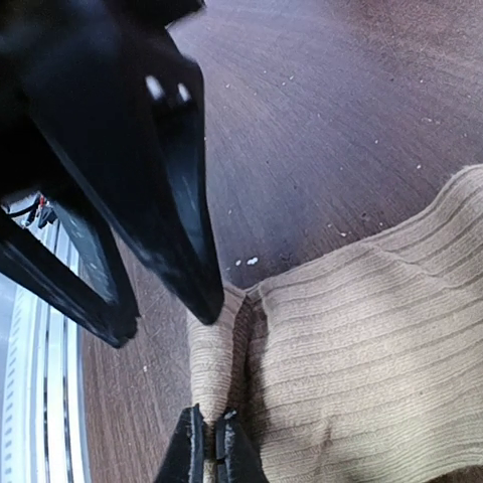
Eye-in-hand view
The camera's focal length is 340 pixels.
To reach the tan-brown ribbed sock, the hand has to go right.
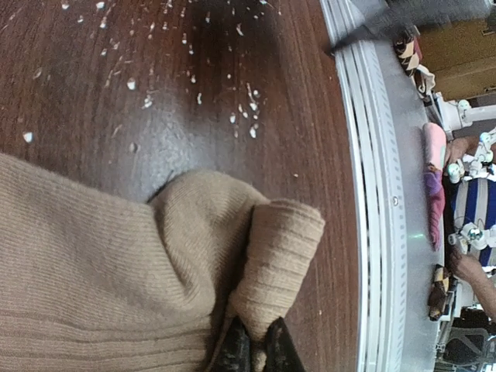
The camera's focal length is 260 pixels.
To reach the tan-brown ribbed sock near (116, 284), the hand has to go left.
